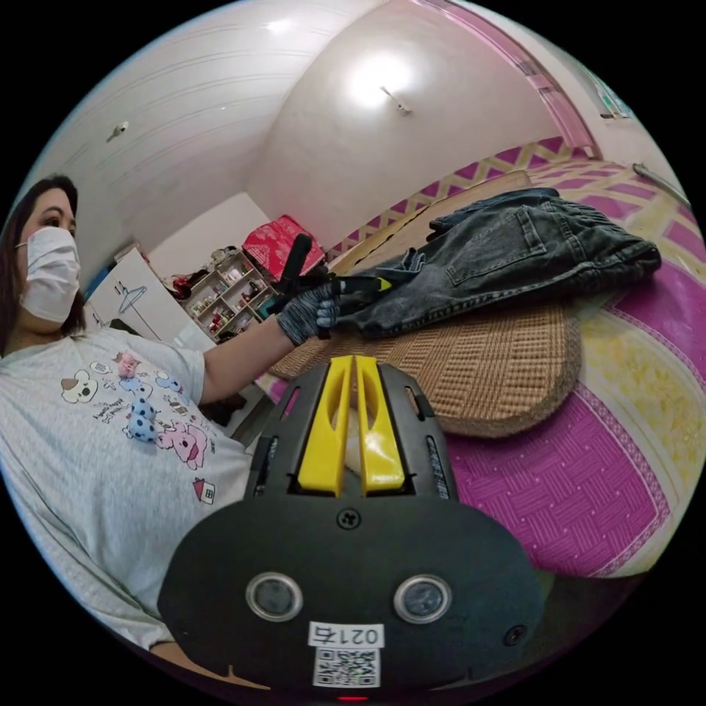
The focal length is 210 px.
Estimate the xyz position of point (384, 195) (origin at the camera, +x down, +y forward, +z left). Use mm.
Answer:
(-1699, 1771, -309)

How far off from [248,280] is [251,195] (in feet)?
5.61

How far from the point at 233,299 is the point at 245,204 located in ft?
5.78

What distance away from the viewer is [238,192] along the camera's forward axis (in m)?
2.58

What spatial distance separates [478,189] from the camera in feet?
3.16

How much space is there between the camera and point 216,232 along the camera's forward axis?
2.48 meters

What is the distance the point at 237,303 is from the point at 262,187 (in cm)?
200.0

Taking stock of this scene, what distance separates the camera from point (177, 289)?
195.9cm

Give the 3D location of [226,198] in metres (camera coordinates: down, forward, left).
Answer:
(-2.679, 2.474, 2.187)

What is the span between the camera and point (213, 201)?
234.9cm

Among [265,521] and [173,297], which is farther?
[173,297]

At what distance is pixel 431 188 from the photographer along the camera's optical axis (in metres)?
1.43

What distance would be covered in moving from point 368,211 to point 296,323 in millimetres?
2345

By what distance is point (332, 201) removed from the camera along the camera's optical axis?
7.151 feet

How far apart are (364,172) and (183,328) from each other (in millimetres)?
2686

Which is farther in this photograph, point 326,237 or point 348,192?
point 326,237

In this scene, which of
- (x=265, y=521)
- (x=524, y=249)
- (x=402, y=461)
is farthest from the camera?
(x=524, y=249)

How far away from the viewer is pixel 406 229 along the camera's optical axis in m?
1.11

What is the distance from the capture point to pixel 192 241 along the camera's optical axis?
7.491 ft

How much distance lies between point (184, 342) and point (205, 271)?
1145mm

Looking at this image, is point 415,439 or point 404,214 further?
point 404,214

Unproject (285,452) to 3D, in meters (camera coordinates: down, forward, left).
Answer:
(0.033, 0.066, 0.025)

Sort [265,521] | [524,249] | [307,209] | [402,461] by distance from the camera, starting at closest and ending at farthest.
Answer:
[265,521], [402,461], [524,249], [307,209]
